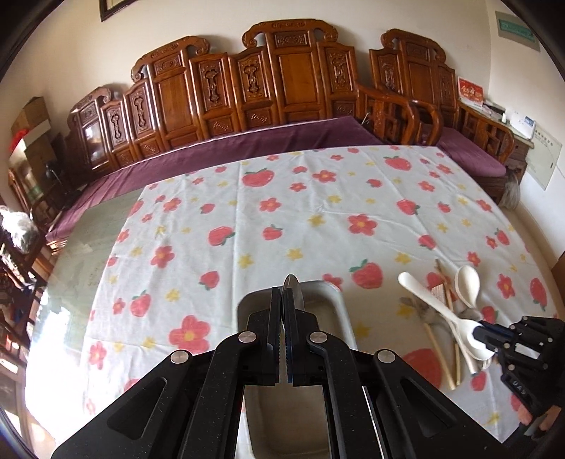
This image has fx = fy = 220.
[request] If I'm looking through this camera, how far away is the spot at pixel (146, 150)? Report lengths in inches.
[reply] 42.8 inches from the camera.
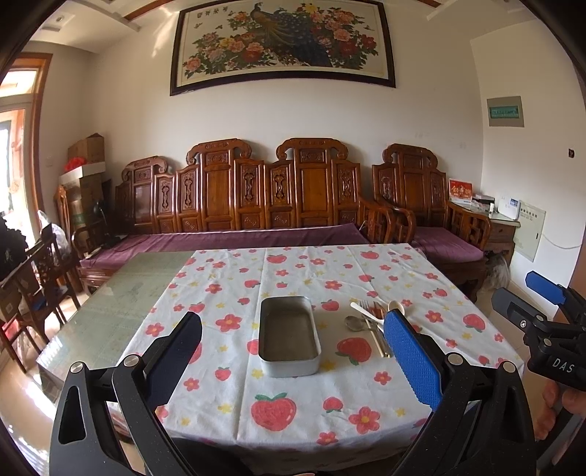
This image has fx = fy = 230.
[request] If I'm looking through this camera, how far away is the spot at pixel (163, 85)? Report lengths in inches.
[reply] 50.3 inches from the camera.
